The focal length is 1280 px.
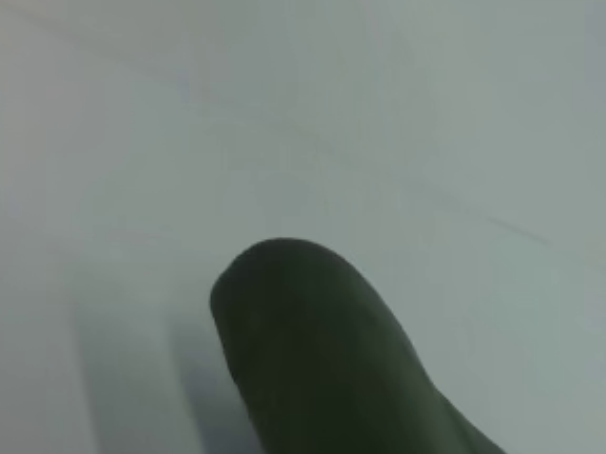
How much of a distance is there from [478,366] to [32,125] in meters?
0.159

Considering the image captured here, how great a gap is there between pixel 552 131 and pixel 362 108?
0.155m

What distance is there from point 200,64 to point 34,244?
0.411 ft

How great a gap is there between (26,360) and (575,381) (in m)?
0.230

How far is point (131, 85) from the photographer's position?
1.191 ft

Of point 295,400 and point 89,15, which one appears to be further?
point 89,15

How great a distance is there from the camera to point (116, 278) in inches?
11.87

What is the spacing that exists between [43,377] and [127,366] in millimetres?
25

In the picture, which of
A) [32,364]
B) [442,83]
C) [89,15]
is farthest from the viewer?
[442,83]

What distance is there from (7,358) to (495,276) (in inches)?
8.93

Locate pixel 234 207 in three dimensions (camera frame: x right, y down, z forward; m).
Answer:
(-0.019, -0.006, 0.358)

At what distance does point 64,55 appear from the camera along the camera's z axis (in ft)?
1.145

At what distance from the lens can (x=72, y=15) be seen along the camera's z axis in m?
0.366

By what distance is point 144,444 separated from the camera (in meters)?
0.271

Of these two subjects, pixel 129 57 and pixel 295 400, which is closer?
pixel 295 400

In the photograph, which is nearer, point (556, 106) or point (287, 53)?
point (287, 53)

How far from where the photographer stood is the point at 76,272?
29.3cm

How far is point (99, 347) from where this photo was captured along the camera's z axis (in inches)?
11.07

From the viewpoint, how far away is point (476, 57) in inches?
22.84

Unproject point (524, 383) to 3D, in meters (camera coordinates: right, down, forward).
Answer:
(0.071, 0.050, 0.410)

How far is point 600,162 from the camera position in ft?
1.988

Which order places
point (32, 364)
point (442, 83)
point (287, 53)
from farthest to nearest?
point (442, 83), point (287, 53), point (32, 364)

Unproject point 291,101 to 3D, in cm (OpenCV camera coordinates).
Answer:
(-0.4, -4.1, 42.5)
